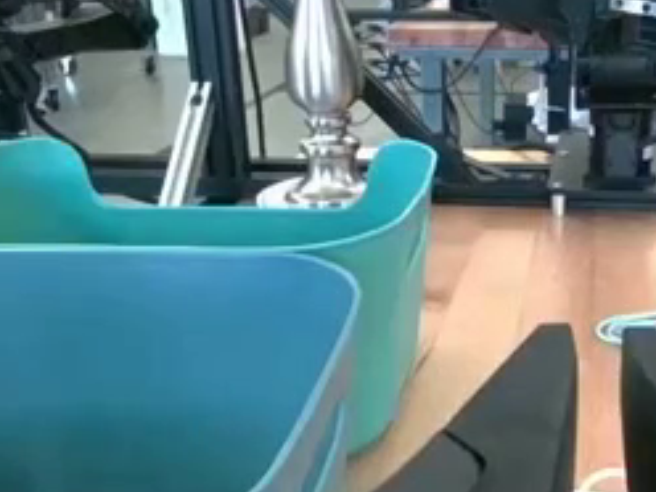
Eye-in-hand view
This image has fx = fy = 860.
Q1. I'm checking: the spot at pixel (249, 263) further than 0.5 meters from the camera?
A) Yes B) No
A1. B

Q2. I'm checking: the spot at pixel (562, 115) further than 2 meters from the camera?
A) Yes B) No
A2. B

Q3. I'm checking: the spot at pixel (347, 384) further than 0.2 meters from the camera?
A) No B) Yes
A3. B

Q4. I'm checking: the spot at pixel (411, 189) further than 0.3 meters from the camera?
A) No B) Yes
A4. B

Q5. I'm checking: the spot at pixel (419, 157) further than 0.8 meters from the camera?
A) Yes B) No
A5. B

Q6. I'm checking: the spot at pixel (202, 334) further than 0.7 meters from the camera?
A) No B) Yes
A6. A

